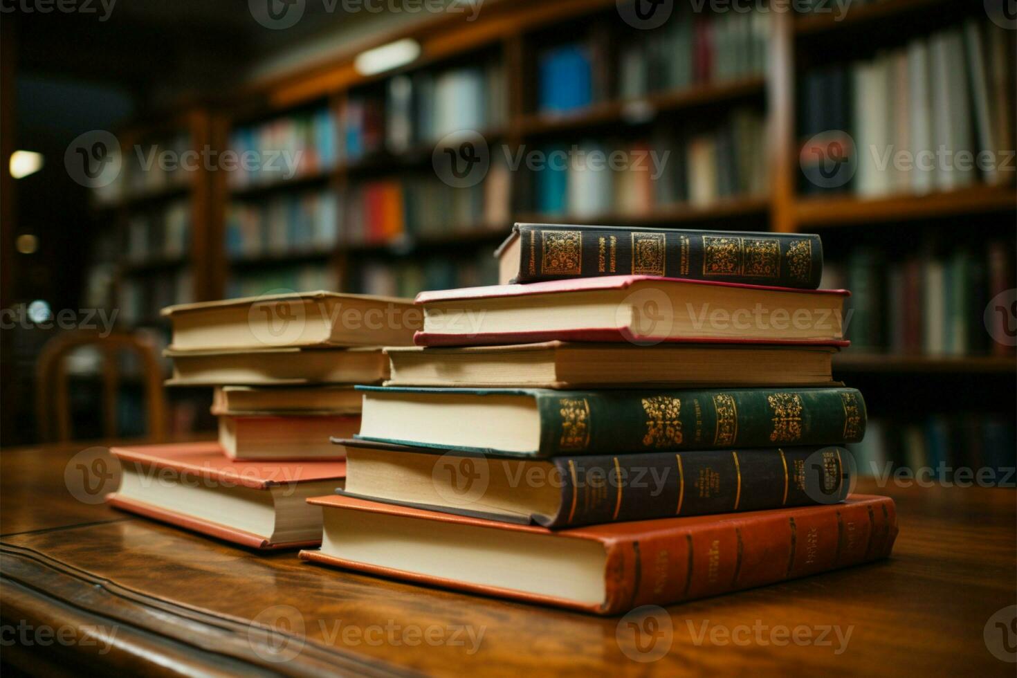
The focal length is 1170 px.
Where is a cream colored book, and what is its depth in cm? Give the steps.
Position in the image: (610, 366)
Endpoints: (391, 366), (827, 366)
Span in pixels = 827 − 391 = 436 px
True span ≈ 21.3 cm
Depth = focal length × true span / span in pixels = 1170 × 21.3 / 436 = 57.2 cm
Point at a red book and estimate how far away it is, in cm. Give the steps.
Position in the image: (605, 552)
Endpoints: (300, 552), (890, 548)
Span in pixels = √((890 − 300)² + (552 − 548)²) = 590 px
True span ≈ 26.6 cm
Depth = focal length × true span / span in pixels = 1170 × 26.6 / 590 = 52.7 cm
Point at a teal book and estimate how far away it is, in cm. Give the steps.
Position in the image: (609, 419)
Endpoints: (361, 419), (865, 415)
Span in pixels = √((865 − 361)² + (419 − 415)²) = 504 px
True span ≈ 24.0 cm
Depth = focal length × true span / span in pixels = 1170 × 24.0 / 504 = 55.7 cm
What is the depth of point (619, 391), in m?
0.54
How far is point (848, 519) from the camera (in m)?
0.57
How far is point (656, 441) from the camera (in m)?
0.55
